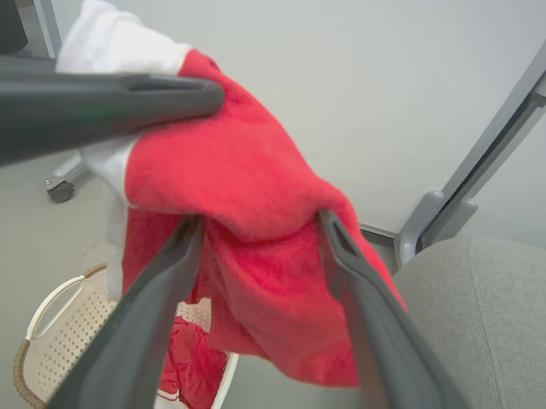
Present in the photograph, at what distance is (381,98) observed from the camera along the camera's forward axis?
55.1 centimetres

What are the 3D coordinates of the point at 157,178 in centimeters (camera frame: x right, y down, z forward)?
(-3.1, -0.7, 7.2)

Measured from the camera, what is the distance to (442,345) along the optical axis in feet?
1.05

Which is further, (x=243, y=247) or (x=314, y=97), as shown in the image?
(x=314, y=97)

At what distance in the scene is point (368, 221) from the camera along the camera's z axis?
76.2 centimetres

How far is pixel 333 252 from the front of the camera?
0.09 metres

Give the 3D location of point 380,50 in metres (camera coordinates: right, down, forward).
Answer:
(0.193, -0.278, 0.498)

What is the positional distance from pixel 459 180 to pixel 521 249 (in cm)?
26.6

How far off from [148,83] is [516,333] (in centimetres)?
39.7

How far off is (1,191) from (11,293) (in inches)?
14.55

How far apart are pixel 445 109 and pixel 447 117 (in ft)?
0.06

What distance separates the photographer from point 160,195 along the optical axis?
2.89 inches

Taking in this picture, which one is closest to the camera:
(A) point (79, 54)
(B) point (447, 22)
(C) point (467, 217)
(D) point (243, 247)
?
(A) point (79, 54)

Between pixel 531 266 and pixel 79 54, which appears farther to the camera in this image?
pixel 531 266

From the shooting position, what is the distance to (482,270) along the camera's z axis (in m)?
0.36

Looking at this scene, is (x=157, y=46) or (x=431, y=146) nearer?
(x=157, y=46)

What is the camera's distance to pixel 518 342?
0.915ft

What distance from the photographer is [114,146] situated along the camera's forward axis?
7.1 centimetres

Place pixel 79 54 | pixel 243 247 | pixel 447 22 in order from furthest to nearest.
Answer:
pixel 447 22, pixel 243 247, pixel 79 54

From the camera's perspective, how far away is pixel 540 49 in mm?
438

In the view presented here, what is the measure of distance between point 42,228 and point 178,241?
2.704 ft

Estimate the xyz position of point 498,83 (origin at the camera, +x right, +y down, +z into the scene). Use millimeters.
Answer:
(399, -215, 485)

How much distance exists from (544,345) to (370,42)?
1.626ft
